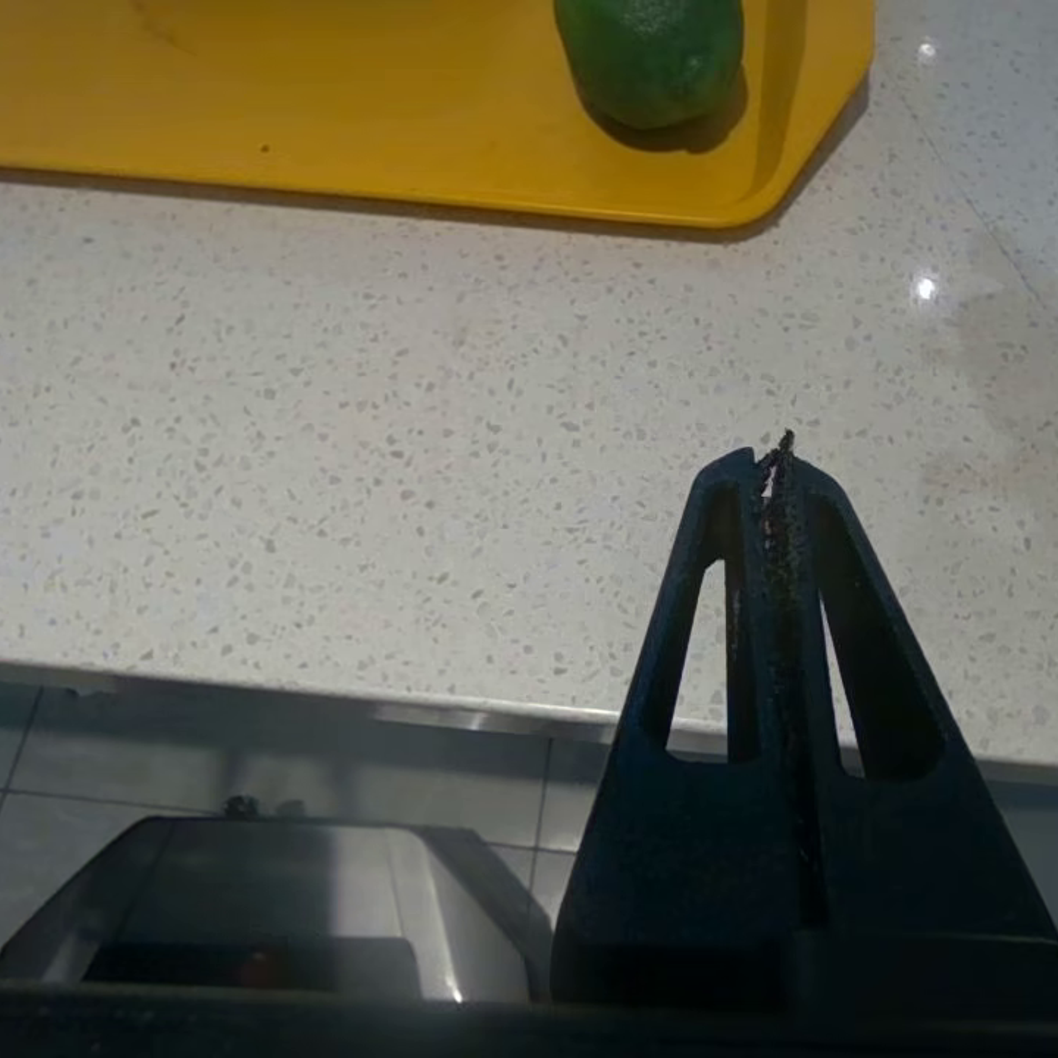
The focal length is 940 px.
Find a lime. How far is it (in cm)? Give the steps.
Location: (651, 52)
Edge pixels: (569, 64), (739, 64)
Apparent size = 739 - 569 = 170 px
Actual size ≈ 5.8 cm
Depth = focal length × actual size / apparent size = 940 × 5.8 / 170 = 32.1 cm
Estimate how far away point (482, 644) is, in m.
0.282
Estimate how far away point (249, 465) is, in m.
0.301
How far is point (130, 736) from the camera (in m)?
1.142
